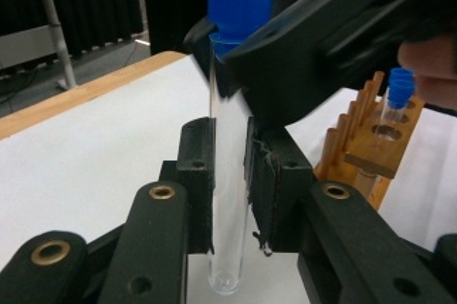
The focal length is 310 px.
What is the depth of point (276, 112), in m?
0.077
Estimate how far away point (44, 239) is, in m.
0.060
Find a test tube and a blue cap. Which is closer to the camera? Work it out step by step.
Test tube: pixel (227, 198), depth ~ 8.9 cm
Blue cap: pixel (240, 7), depth ~ 6.4 cm
Depths: 6.4 < 8.9
Closer to the camera: blue cap
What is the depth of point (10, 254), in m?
0.257
